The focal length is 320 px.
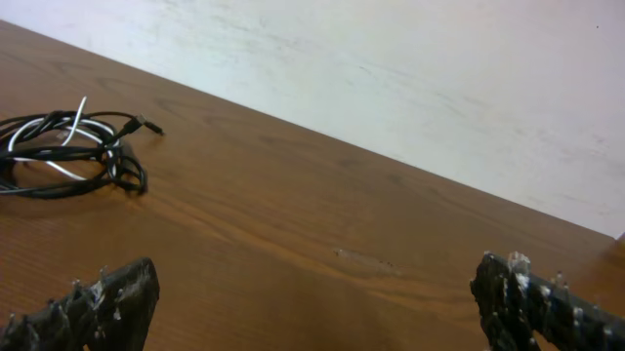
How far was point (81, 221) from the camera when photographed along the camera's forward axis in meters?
0.29

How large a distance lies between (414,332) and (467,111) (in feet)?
1.34

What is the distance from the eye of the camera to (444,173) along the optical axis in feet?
2.02

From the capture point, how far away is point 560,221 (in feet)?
1.95

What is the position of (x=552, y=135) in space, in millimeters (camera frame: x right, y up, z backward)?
(422, 68, -546)

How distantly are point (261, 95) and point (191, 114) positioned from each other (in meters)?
0.14

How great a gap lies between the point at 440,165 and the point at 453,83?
0.16m

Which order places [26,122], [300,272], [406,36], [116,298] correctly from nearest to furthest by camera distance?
[116,298]
[300,272]
[26,122]
[406,36]

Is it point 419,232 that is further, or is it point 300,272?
point 419,232

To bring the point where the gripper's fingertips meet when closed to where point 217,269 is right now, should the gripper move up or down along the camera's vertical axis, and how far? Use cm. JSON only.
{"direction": "down", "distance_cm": 5.3}

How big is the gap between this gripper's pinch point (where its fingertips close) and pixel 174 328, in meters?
0.19

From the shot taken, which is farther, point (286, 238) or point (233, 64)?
point (233, 64)

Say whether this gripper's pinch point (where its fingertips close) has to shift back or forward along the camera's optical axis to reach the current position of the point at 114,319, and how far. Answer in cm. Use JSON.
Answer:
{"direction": "back", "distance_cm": 2.0}

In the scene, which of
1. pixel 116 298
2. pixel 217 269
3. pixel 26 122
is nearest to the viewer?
pixel 116 298

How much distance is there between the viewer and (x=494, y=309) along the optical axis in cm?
8.6

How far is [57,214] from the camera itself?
0.29m

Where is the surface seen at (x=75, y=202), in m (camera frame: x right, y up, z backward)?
(-0.230, -0.028, -0.308)

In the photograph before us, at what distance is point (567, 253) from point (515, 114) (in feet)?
0.79

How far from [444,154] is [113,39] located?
679mm

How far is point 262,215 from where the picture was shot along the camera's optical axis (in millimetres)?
369

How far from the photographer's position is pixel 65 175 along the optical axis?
33.5 centimetres

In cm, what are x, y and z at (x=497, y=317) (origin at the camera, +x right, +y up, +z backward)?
(5.1, -3.9, -8.4)

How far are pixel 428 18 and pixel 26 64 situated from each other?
2.151 feet

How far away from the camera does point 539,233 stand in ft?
1.73

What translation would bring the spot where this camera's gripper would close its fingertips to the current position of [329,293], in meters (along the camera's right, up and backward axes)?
(0.019, -0.080, -0.208)

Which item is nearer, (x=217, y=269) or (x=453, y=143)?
(x=217, y=269)

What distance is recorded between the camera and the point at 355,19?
1.703ft
